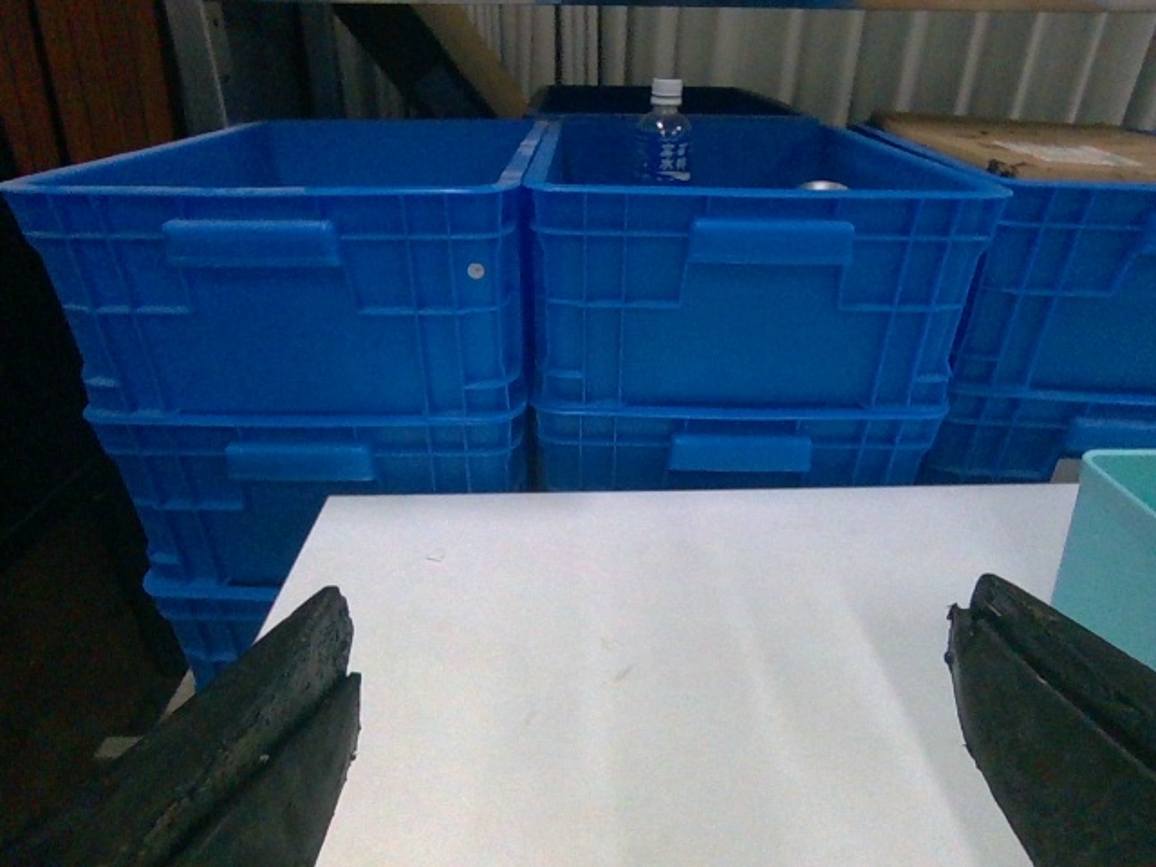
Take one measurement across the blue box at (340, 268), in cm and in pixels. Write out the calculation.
Physical size ≈ 30.1 cm
Edge pixels: (47, 268), (519, 268)
Apparent size = 519 - 47 = 472 px
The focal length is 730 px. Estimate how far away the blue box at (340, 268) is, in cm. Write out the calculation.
Distance from the camera = focal length · physical size / apparent size = 730 · 30.1 / 472 = 46.6 cm
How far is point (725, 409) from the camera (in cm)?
54.4
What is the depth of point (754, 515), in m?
0.52
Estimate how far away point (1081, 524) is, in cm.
38.3
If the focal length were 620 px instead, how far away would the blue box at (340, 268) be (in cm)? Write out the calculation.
Distance from the camera = focal length · physical size / apparent size = 620 · 30.1 / 472 = 39.5 cm
